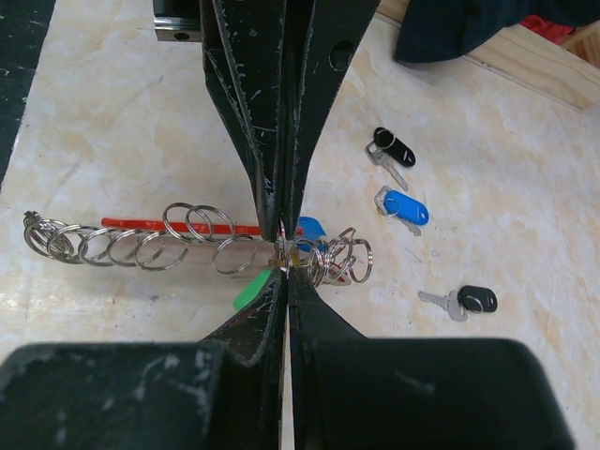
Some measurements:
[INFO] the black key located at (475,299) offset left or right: right by 0.152 m
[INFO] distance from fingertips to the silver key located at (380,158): 0.205 m
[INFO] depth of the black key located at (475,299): 0.307 m
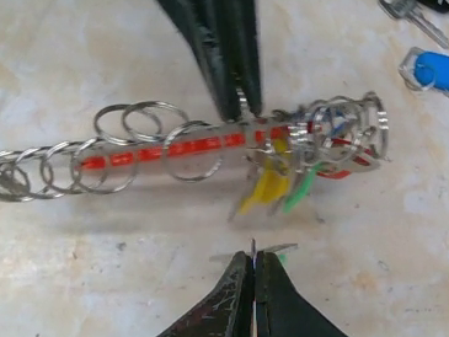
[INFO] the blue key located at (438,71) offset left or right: right by 0.104 m
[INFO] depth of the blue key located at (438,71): 0.284 m
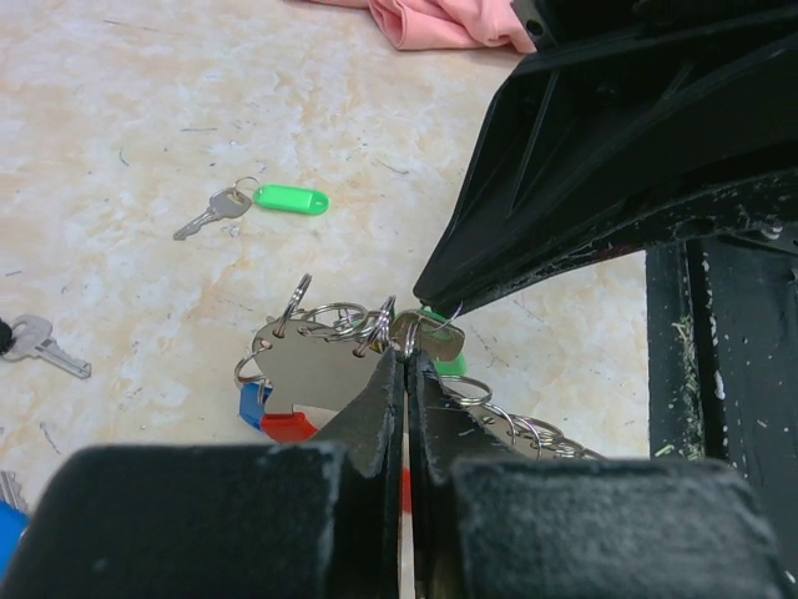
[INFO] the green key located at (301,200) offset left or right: left by 0.071 m
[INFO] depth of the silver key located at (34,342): 0.245 m
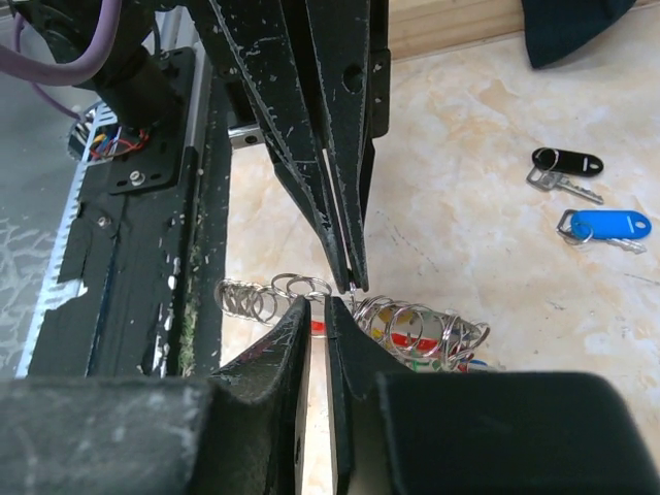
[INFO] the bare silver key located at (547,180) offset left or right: right by 0.166 m
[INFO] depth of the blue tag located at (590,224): 0.271 m
